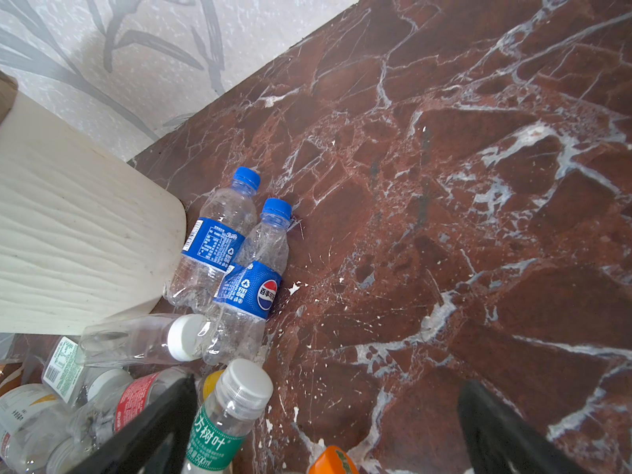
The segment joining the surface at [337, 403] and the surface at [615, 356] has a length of 17 centimetres.
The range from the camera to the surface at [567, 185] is 18 centimetres.
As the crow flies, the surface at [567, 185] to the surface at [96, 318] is 48 centimetres.
